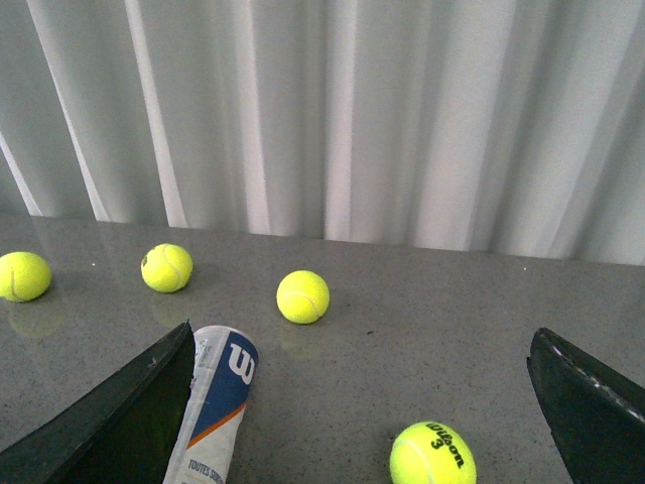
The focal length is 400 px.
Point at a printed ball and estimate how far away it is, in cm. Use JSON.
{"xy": [434, 454], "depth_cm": 30.8}
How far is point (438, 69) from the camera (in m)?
0.563
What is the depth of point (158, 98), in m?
0.605
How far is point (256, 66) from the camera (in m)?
0.566
